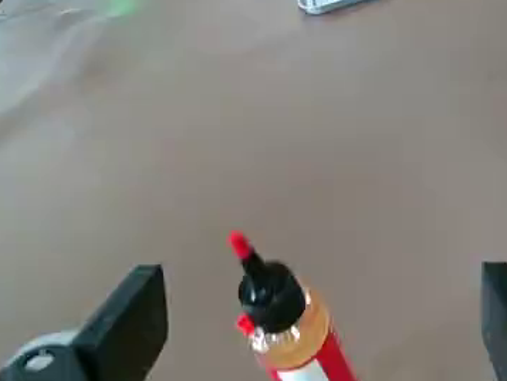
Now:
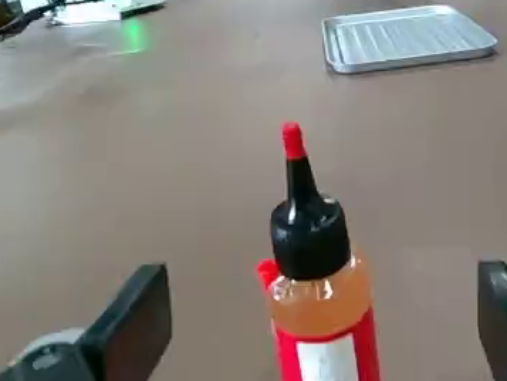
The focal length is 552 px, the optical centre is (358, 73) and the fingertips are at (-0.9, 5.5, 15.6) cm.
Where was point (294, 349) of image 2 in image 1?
[276, 375]
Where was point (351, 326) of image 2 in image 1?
[315, 354]
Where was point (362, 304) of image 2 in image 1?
[322, 335]
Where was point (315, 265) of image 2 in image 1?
[279, 323]
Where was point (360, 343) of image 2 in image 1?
[326, 361]
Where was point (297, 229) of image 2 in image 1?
[260, 305]
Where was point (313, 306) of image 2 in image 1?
[283, 349]
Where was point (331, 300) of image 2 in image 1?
[298, 340]
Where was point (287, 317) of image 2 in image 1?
[265, 359]
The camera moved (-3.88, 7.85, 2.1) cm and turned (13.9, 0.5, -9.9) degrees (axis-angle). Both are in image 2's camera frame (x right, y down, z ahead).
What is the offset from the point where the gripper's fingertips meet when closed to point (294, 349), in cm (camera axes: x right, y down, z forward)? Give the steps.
Same point in image 1: (276, 375)
Lens distortion: small
Without the rotation = (276, 375) rotated by (-13.9, -0.5, 9.9) degrees = (182, 556)
Shift in y = 556 - 349 = 207 px
Pixels from centre = 556 - 73 = 483 px
Depth = (focal length × move down - pixels from centre × move ahead) / shift = (552 × 7.85 - 483 × 2.1) / 207 = (4333.2 - 1014.3) / 207 = 3318.9 / 207 = 16.0 cm
Right of the camera = (x - centre x) × depth / focal length = (294 - 358) × 16.0 / 552 = -1.9 cm
Down from the camera = (y - centre y) × depth / focal length = (349 - 73) × 16.0 / 552 = 8.0 cm
Offset = (right, down, depth) - fingertips = (-1.9, 8.0, 16.0) - (-0.9, 5.5, 15.6) = (-1.0, 2.5, 0.4) cm
Between the fingers? no
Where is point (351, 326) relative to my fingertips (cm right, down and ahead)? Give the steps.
Same point in image 1: (315, 354)
Lens distortion: small
Without the rotation = (315, 354) rotated by (-13.9, -0.5, 9.9) degrees = (233, 535)
Shift in y = 535 - 326 = 209 px
Pixels from centre = 535 - 73 = 462 px
Depth = (focal length × move down - pixels from centre × move ahead) / shift = (552 × 7.85 - 462 × 2.1) / 209 = (4333.2 - 970.2) / 209 = 3363 / 209 = 16.1 cm
Right of the camera = (x - centre x) × depth / focal length = (351 - 358) × 16.1 / 552 = -0.2 cm
Down from the camera = (y - centre y) × depth / focal length = (326 - 73) × 16.1 / 552 = 7.4 cm
Offset = (right, down, depth) - fingertips = (-0.2, 7.4, 16.1) - (-0.9, 5.5, 15.6) = (0.7, 1.9, 0.5) cm
Between the fingers? no
